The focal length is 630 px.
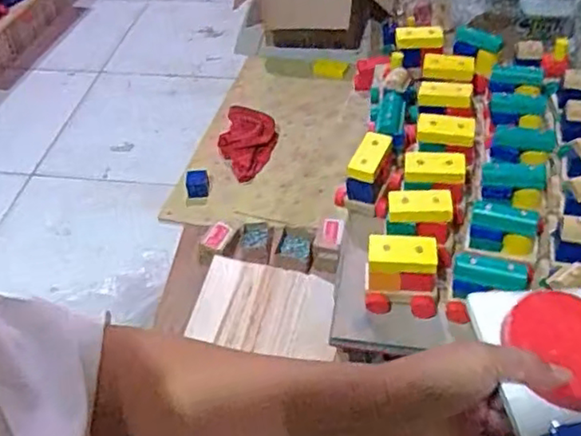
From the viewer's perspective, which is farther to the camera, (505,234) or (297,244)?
(297,244)

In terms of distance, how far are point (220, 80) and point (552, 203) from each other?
3.264 ft

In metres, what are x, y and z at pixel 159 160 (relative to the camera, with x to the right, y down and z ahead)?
(-0.303, -0.133, 1.444)

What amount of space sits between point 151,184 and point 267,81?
0.448 metres

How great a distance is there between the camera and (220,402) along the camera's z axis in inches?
14.61

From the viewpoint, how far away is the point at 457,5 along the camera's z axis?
58.12 inches

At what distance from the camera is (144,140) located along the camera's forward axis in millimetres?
1507

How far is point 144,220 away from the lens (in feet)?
4.279

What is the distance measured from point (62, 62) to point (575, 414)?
171.4cm

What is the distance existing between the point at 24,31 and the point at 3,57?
0.106 metres

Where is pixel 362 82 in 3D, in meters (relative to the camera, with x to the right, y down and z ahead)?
(0.180, -0.338, 1.541)

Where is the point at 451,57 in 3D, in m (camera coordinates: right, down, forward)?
(0.270, -0.270, 1.030)

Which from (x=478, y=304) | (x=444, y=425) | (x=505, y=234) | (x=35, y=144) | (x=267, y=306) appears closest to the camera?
(x=444, y=425)

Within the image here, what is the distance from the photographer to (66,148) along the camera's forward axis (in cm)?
152.0

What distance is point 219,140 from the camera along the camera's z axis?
1.410 m

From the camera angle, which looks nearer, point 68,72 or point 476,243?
point 476,243

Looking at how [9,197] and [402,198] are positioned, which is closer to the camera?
[402,198]

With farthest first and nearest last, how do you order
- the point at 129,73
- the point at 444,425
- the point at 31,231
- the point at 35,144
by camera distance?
the point at 129,73
the point at 35,144
the point at 31,231
the point at 444,425

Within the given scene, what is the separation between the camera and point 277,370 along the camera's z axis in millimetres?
385

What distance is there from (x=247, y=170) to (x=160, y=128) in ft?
0.975

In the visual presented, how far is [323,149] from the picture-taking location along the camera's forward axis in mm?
1396

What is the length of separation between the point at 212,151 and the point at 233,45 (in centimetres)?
49.9

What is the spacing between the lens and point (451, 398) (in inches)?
14.74
